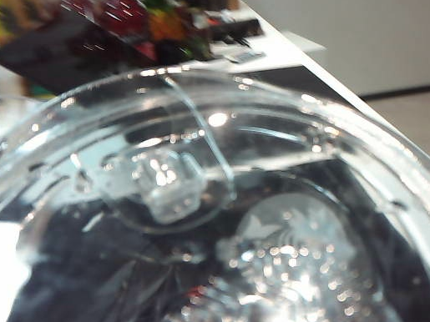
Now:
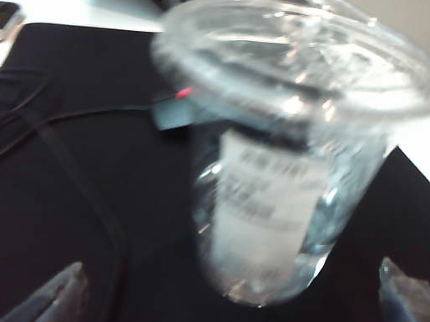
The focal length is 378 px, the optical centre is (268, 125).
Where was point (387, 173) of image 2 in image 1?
out of view
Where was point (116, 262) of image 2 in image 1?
out of view
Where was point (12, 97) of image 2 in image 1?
out of view
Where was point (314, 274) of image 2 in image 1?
out of view
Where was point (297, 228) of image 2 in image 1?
out of view
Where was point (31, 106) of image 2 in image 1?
out of view
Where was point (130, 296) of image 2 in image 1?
out of view
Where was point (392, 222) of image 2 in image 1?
out of view
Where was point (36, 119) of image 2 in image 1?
out of view
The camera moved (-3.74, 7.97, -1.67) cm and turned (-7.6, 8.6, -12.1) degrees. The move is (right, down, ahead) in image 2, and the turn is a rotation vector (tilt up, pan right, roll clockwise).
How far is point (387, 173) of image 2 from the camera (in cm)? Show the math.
Match in image 1: out of view, so can't triangulate
Estimated depth ≈ 25.4 cm
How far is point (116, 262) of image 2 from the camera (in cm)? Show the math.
Match in image 1: out of view, so can't triangulate
Estimated depth ≈ 15.9 cm
